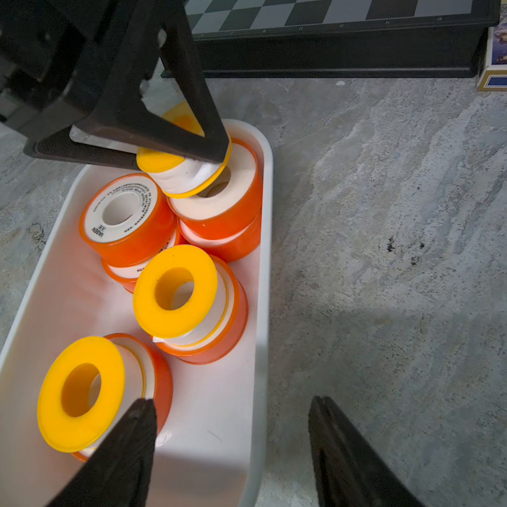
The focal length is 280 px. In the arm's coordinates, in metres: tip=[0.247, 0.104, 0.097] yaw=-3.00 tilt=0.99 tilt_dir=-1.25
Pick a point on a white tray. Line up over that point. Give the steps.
White tray: at (210, 442)
Going straight down, the gripper lands at: (247, 414)
Offset right in the picture ≈ -0.036 m
Offset up in the picture ≈ -0.014 m
Picture right, in the arm's axes = (cos(yaw), sin(yaw)) = (cos(-3.00), sin(-3.00)) = (-0.990, -0.141)
Picture up, in the arm's axes = (-sin(yaw), cos(yaw)) = (0.141, -0.990)
Move = offset right * picture right + offset up * picture up = -0.036 * (-0.990, -0.141) + (-0.014) * (0.141, -0.990) = (0.034, 0.019) m
Target = tip + move = (0.247, 0.104) + (0.034, 0.019) = (0.281, 0.123) m
Length of the move = sqrt(0.034^2 + 0.019^2) = 0.039 m
Lined up to begin with (within 0.02 m)? 0.039 >= 0.02, so no
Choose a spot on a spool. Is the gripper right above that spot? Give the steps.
Spool: at (129, 226)
Going straight down, the gripper lands at: (247, 414)
Offset right in the picture ≈ -0.085 m
Offset up in the picture ≈ 0.111 m
Picture right, in the arm's axes = (cos(yaw), sin(yaw)) = (cos(-3.00), sin(-3.00)) = (-0.990, -0.141)
Picture up, in the arm's axes = (-sin(yaw), cos(yaw)) = (0.141, -0.990)
Move = offset right * picture right + offset up * picture up = -0.085 * (-0.990, -0.141) + 0.111 * (0.141, -0.990) = (0.100, -0.098) m
Target = tip + move = (0.247, 0.104) + (0.100, -0.098) = (0.347, 0.006) m
Length of the move = sqrt(0.100^2 + (-0.098)^2) = 0.140 m
Lined up (within 0.02 m)? 0.140 >= 0.02, so no
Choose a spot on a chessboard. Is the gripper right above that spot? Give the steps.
Chessboard: at (216, 16)
Going straight down, the gripper lands at: (247, 414)
Offset right in the picture ≈ -0.033 m
Offset up in the picture ≈ 0.397 m
Picture right, in the arm's axes = (cos(yaw), sin(yaw)) = (cos(-3.00), sin(-3.00)) = (-0.990, -0.141)
Picture up, in the arm's axes = (-sin(yaw), cos(yaw)) = (0.141, -0.990)
Move = offset right * picture right + offset up * picture up = -0.033 * (-0.990, -0.141) + 0.397 * (0.141, -0.990) = (0.089, -0.388) m
Target = tip + move = (0.247, 0.104) + (0.089, -0.388) = (0.336, -0.284) m
Length of the move = sqrt(0.089^2 + (-0.388)^2) = 0.398 m
Lined up (within 0.02 m)? 0.398 >= 0.02, so no
